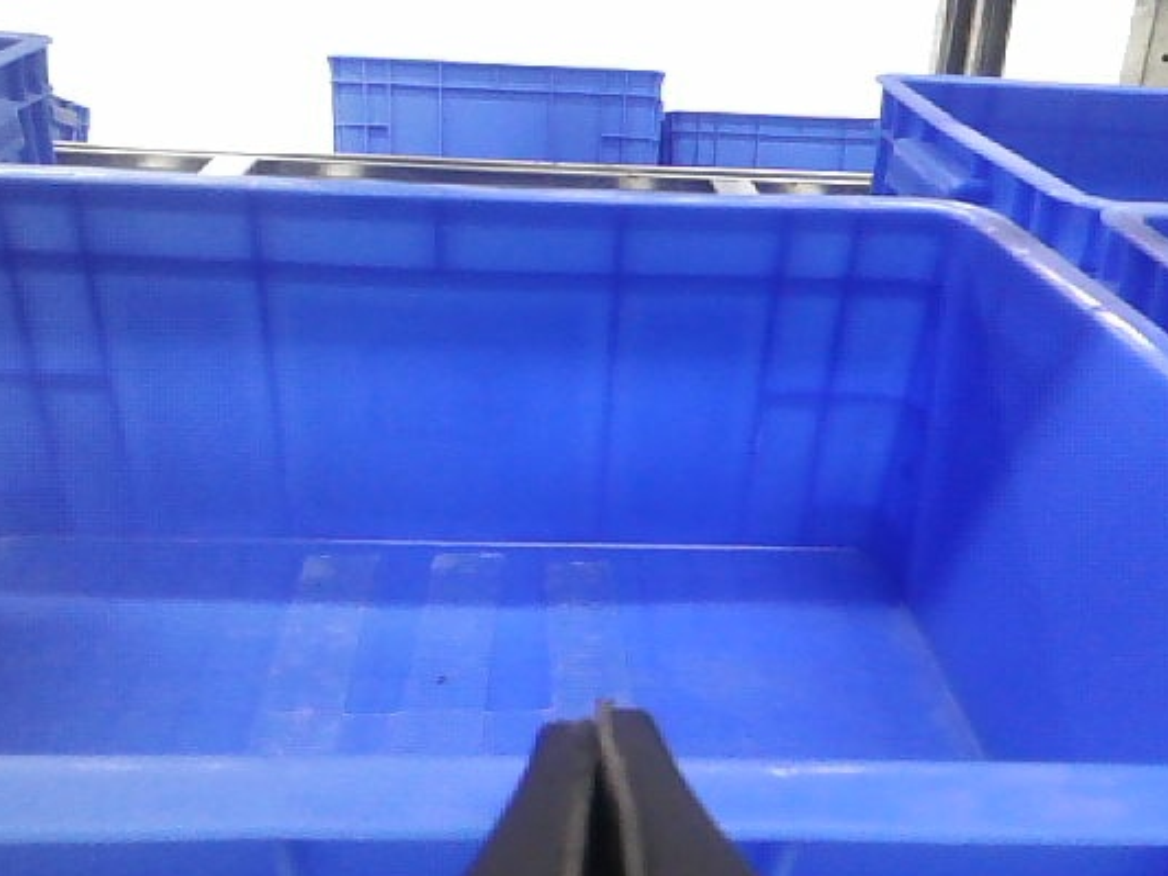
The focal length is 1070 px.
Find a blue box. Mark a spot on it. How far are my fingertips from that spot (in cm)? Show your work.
Where the fingertips would meet: at (599, 796), depth ≈ 11.7 cm
Blue box: at (420, 108), depth ≈ 115.2 cm
Forward = object depth - fingertip depth = 115.2 - 11.7 = 103.5 cm
Right of the fingertips ≈ -18.5 cm
Down from the fingertips ≈ -45.3 cm
Straight-line distance = √(forward² + right² + down²) = √(103.5² + (-18.5)² + (-45.3)²) = 114.5 cm
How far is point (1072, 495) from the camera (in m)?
0.321
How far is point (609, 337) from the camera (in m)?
0.421
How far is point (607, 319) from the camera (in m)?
0.417
